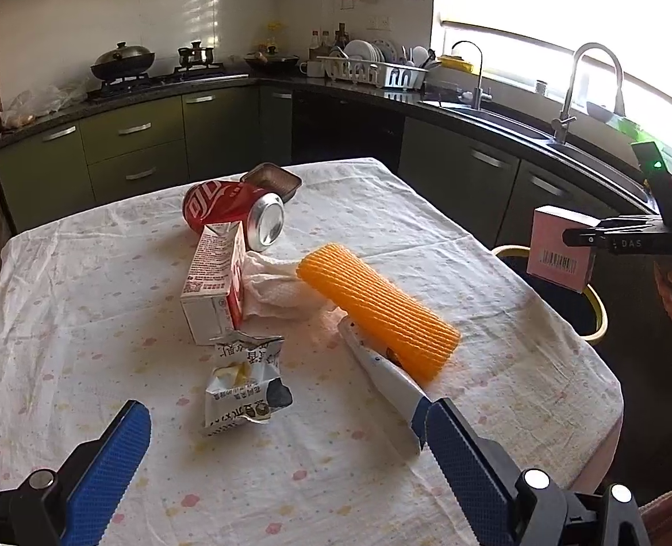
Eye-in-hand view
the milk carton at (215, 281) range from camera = 25.5 cm.
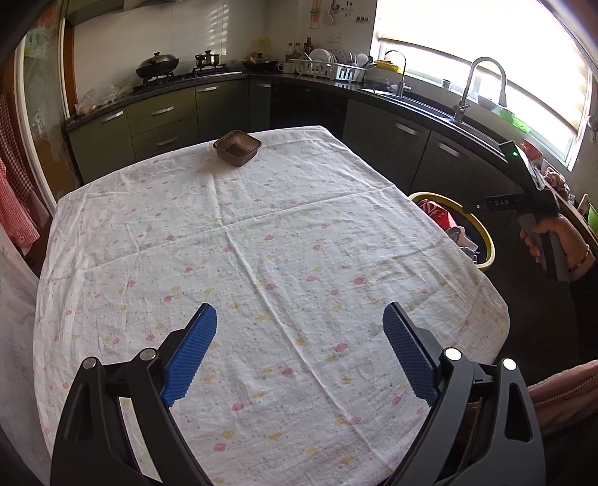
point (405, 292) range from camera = 22.2 cm.
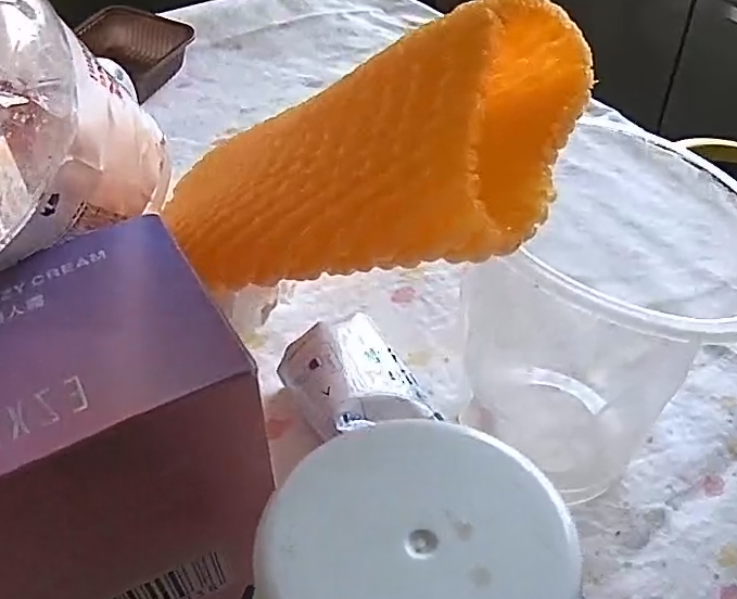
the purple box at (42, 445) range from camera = 8.8 cm.
